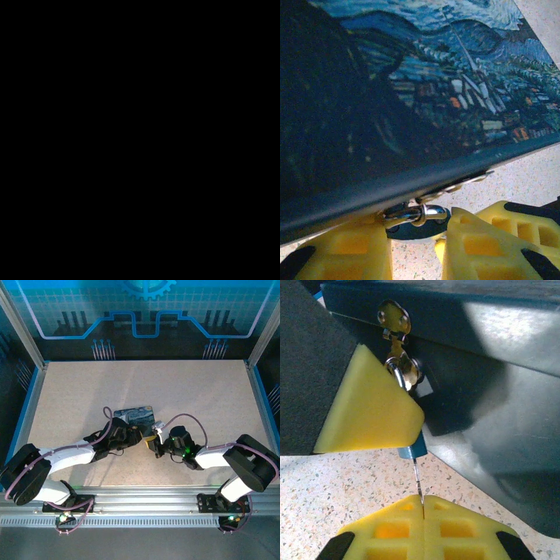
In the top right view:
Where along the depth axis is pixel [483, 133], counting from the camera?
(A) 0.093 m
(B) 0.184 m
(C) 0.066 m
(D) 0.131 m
(C)
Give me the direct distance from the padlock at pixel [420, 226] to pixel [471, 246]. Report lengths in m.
0.021 m
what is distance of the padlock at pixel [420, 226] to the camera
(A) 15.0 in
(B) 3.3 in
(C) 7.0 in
(B)
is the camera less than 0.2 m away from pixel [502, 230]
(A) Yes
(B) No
(A)
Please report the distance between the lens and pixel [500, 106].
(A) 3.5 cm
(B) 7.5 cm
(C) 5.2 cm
(B)
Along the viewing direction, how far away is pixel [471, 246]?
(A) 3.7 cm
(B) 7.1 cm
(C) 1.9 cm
(B)
